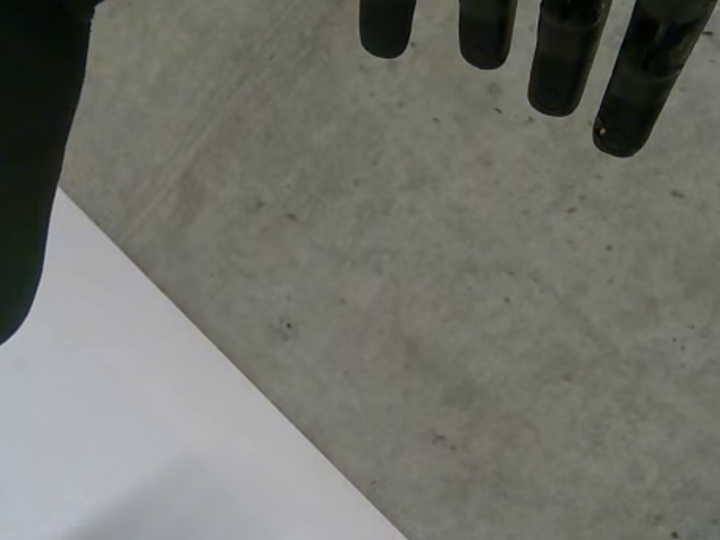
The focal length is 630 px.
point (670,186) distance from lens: 58.8 cm
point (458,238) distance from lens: 63.6 cm
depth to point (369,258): 65.8 cm
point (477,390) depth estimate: 64.5 cm
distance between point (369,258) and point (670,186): 29.9 cm
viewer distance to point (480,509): 65.6 cm
